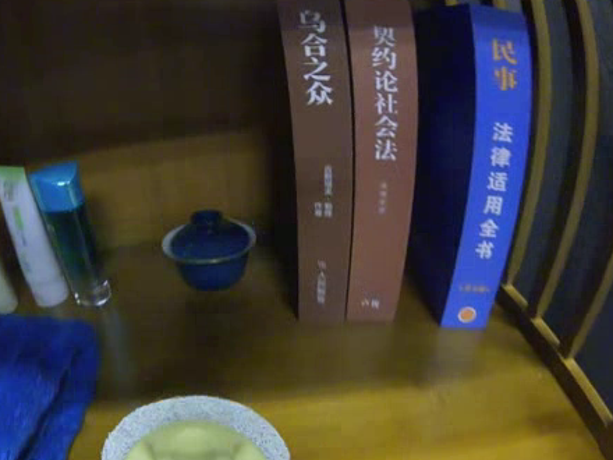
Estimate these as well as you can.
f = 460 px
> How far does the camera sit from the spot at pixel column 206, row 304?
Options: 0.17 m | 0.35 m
0.35 m
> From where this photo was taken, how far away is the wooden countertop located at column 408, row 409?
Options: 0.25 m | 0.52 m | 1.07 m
0.25 m
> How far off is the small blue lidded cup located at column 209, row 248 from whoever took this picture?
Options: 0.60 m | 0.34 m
0.34 m
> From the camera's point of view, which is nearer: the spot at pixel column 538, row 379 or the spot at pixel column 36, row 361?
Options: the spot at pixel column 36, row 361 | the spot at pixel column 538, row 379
the spot at pixel column 36, row 361
